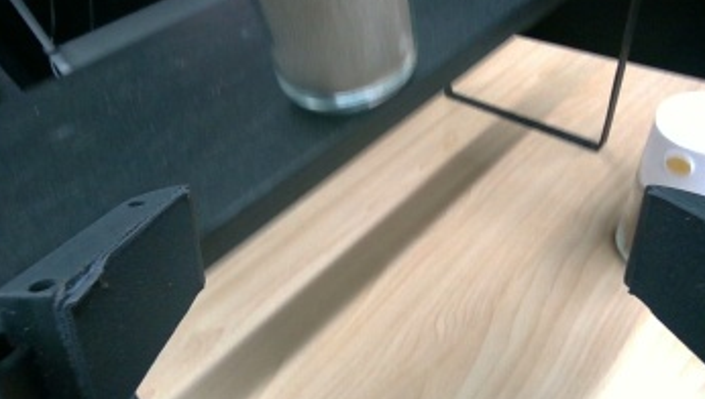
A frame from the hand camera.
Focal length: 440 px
What is the depth value of the spot at 663,273? Tell me briefly.
Answer:
Maybe 3.1 inches.
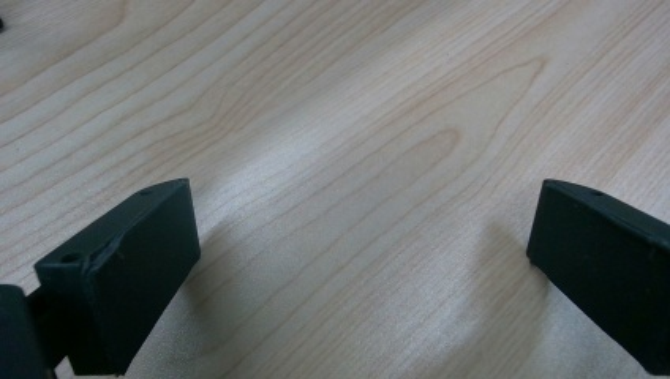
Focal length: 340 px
What is the depth value of the spot at 397,120? Tell me briefly.
Answer:
Maybe 4.9 inches.
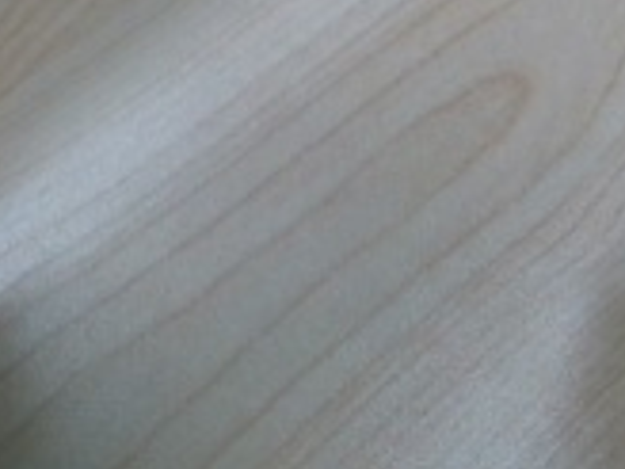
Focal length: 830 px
What is the depth value of the spot at 512,223? Tell me briefly.
Answer:
Maybe 4.7 inches.
